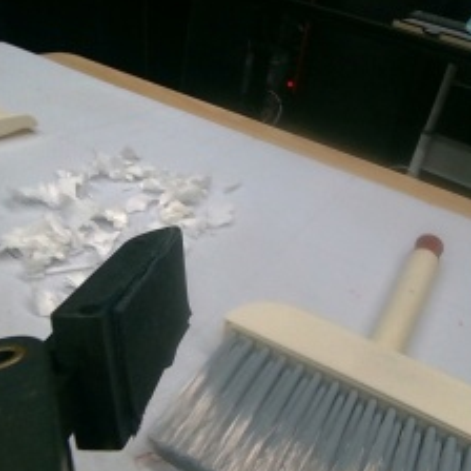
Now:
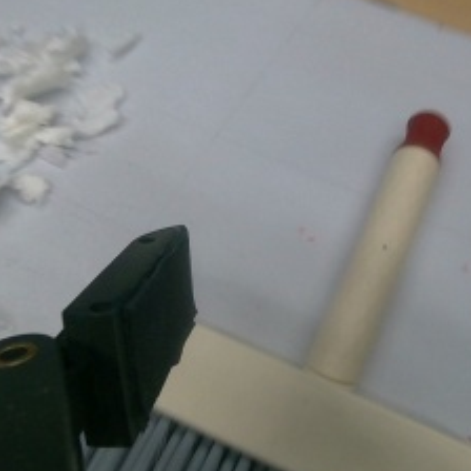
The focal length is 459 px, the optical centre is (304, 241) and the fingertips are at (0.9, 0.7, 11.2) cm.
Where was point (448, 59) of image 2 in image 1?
[436, 216]
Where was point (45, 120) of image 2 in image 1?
[188, 213]
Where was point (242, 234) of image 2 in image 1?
[313, 288]
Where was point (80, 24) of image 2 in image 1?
[207, 172]
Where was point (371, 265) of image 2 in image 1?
[404, 298]
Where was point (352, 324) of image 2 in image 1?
[396, 324]
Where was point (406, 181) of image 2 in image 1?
[421, 263]
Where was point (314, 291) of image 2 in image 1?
[365, 317]
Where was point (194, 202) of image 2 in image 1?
[281, 269]
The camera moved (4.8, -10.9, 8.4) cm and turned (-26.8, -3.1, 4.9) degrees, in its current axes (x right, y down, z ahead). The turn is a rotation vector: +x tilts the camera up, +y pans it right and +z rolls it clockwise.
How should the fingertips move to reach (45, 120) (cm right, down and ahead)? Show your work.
Match in image 1: (188, 213)
Lens distortion: small
Without the rotation = (188, 213) rotated by (26.8, 3.1, -4.9) degrees = (187, -13)
Disparity in x = 187 − 45 = 142 px
Pixels from centre = 187 − 304 = -117 px
Depth = (focal length × move right − pixels from centre × move ahead) / disparity = (459 × 4.8 − (-117) × 8.4) / 142 = (2203.2 − (-982.8)) / 142 = 3186 / 142 = 22.4 cm
Right of the camera ≈ -12.8 cm
Down from the camera ≈ -5.9 cm
From the fingertips = (right, down, depth) − fingertips = (-12.8, -5.9, 22.4) − (0.9, 0.7, 11.2) = (-13.7, -6.6, 11.2) cm
Is that point where the fingertips would close? no
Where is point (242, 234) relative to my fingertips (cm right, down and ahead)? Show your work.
Match in image 1: (313, 288)
Lens distortion: small
Without the rotation = (313, 288) rotated by (26.8, 3.1, -4.9) degrees = (334, 63)
Disparity in y = 63 − 234 = -171 px
Pixels from centre = 63 − 241 = -178 px
Depth = (focal length × move down − pixels from centre × move ahead) / disparity = (459 × (-10.9) − (-178) × 8.4) / (-171) = (-5003.1 − (-1495.2)) / (-171) = -3507.9 / (-171) = 20.5 cm
Right of the camera = (x − centre x) × depth / focal length = (242 − 304) × 20.5 / 459 = -2.8 cm
Down from the camera = (y − centre y) × depth / focal length = (234 − 241) × 20.5 / 459 = -0.3 cm
From the fingertips = (right, down, depth) − fingertips = (-2.8, -0.3, 20.5) − (0.9, 0.7, 11.2) = (-3.7, -1.0, 9.3) cm
Is that point where the fingertips would close? no
